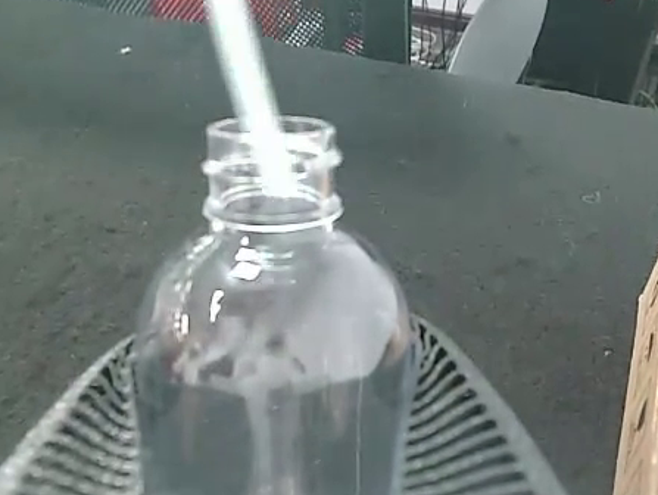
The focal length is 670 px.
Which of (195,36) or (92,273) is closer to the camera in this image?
(92,273)

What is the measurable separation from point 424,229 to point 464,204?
0.027 meters

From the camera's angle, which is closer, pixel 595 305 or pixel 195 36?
pixel 595 305

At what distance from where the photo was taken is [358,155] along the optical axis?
35.7 centimetres

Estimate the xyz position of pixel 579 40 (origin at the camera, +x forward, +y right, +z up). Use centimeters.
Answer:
(164.3, 61.4, 50.8)

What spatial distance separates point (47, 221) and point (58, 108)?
113mm

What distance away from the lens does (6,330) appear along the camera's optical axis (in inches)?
10.84

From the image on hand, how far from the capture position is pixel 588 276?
0.287m

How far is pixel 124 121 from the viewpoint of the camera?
394 mm

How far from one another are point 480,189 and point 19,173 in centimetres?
24.4

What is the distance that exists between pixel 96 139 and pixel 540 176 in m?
0.245

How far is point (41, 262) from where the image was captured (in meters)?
0.306

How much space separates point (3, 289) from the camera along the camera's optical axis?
0.293 meters

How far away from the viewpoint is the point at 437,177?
34.1cm

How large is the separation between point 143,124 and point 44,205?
8.3 centimetres

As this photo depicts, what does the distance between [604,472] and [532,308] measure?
70 mm

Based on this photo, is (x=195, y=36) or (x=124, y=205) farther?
(x=195, y=36)

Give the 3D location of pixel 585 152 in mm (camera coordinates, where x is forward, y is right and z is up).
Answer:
(352, 134, 50)

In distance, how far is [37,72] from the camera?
0.444 m

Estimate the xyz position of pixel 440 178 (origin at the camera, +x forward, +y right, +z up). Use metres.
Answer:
(0.339, 0.057, 0.035)

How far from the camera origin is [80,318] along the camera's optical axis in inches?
11.02
